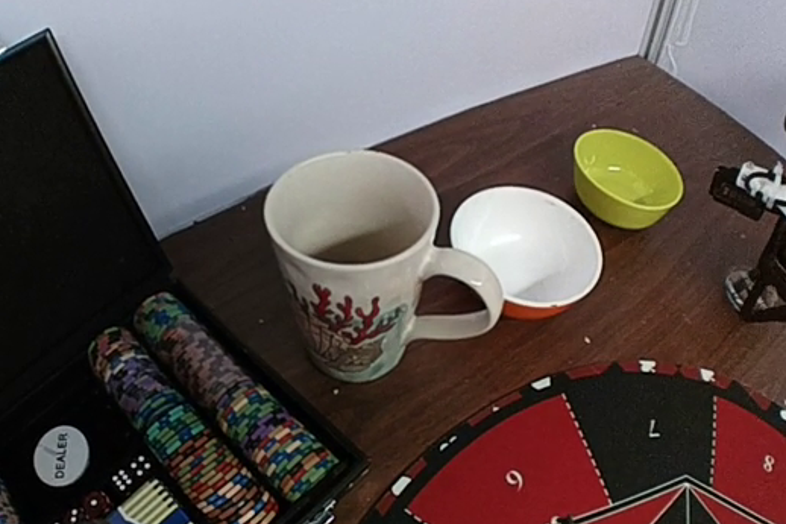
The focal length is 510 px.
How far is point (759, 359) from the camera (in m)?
0.332
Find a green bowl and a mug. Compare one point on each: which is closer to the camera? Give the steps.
Green bowl: at (628, 183), depth ≈ 44.3 cm
Mug: at (352, 217), depth ≈ 32.1 cm
Compare the depths: 32.1 < 44.3
Closer: mug
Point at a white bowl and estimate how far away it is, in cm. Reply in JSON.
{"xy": [543, 252], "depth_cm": 38.2}
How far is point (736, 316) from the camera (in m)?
0.360
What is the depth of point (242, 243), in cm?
44.2
